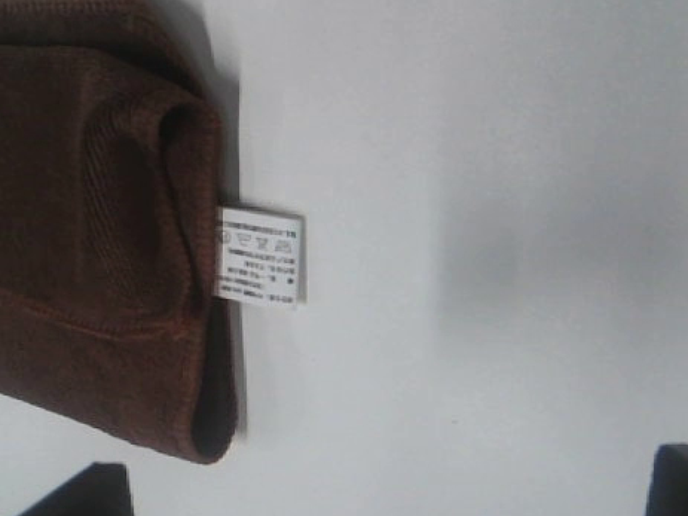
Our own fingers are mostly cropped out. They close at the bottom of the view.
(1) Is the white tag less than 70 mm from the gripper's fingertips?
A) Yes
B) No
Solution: B) No
